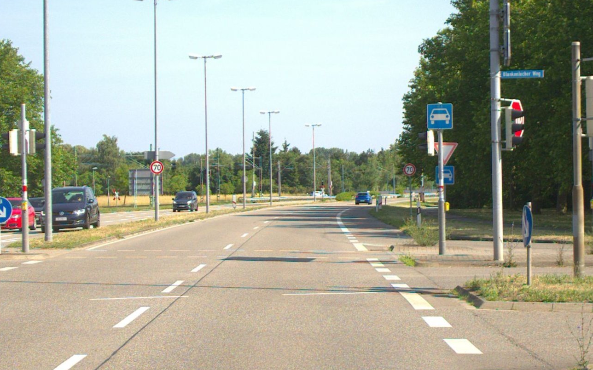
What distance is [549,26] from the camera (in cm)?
6844

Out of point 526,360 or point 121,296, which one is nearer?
point 526,360

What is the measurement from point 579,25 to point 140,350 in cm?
5202

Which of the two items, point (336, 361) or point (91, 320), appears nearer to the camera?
point (336, 361)

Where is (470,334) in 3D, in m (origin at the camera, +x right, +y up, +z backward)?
(1.88, -1.60, -17.04)

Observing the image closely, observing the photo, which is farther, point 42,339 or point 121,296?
point 121,296

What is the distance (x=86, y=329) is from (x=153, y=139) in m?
54.9

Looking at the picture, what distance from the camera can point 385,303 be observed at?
70.1 feet

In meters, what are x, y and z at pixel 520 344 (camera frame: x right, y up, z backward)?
(2.27, -1.61, -15.97)

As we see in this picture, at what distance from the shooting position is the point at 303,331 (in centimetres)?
1727

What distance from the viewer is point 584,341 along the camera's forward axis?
53.1 ft

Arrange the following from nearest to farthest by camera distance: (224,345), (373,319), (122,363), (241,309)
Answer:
1. (122,363)
2. (224,345)
3. (373,319)
4. (241,309)

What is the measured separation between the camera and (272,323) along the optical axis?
18.1 meters

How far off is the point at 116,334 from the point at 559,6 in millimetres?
53971

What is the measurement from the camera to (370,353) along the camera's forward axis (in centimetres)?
1498

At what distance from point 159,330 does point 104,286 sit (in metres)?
7.66

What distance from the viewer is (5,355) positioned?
14406mm

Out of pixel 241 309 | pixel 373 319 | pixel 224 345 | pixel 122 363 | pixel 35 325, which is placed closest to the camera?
pixel 122 363

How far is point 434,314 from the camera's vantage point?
19598 mm

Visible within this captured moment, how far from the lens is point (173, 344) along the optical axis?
15.6 m

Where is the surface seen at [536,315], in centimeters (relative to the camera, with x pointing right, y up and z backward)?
(296, -161, -1950)

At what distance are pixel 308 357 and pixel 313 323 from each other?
146 inches

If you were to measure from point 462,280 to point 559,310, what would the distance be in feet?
22.0
